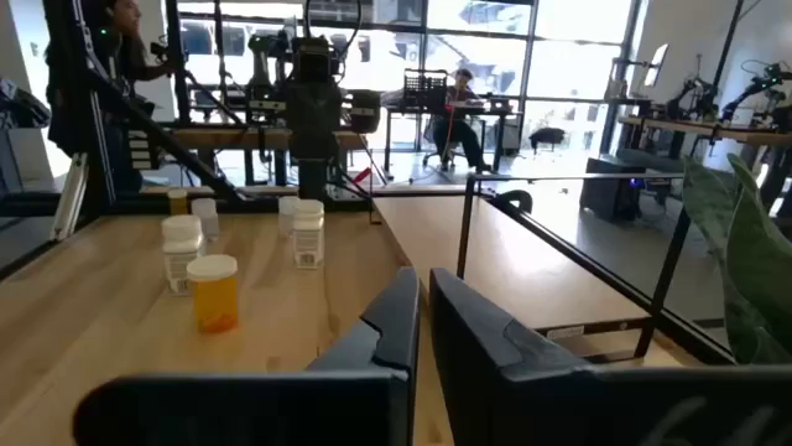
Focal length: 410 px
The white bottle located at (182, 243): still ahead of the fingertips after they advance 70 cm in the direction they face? No.
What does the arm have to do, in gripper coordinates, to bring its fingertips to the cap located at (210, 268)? Left by 18.6 cm, down by 11.8 cm, forward by 24.6 cm.
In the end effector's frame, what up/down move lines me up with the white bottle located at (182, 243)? Down by 12.0 cm.
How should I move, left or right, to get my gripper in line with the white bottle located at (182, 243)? Left.
